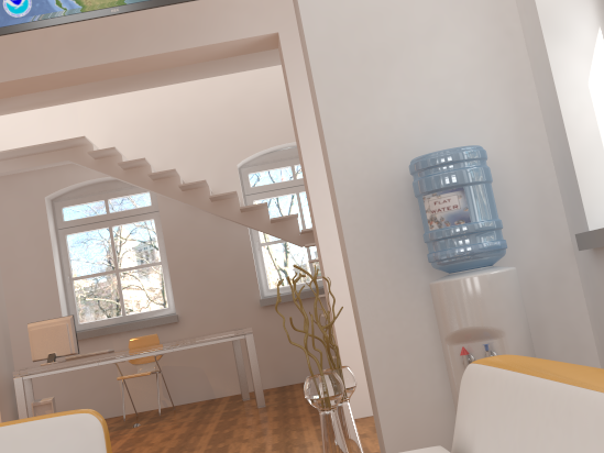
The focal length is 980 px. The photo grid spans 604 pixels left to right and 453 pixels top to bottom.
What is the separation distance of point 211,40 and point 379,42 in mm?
2751

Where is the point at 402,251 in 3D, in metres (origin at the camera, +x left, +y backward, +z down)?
(-0.50, -4.98, 0.12)

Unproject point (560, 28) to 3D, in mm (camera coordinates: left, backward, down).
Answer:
(-1262, -4776, -972)

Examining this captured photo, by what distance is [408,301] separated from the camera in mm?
4958

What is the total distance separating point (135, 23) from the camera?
7.52m

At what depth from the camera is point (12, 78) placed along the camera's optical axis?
746cm

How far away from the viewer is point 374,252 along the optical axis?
16.3ft

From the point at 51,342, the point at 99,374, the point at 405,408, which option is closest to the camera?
the point at 405,408

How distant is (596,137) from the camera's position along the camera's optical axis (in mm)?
4737

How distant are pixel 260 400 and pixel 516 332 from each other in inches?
201

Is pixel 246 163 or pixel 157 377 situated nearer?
pixel 157 377

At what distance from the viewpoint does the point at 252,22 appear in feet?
24.8

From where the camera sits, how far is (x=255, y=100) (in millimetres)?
11499

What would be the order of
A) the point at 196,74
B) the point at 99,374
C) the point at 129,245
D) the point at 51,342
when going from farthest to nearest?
1. the point at 129,245
2. the point at 99,374
3. the point at 196,74
4. the point at 51,342

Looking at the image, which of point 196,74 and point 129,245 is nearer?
point 196,74

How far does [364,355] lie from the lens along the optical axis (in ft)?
16.7

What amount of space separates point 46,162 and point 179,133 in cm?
162

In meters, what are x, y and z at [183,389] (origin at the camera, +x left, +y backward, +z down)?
(1.36, -11.21, 1.85)

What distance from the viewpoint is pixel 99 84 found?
9.65m

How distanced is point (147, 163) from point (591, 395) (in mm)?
8926

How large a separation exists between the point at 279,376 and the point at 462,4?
6892mm

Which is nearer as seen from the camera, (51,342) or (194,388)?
(51,342)

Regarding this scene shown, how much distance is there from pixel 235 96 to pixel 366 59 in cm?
658
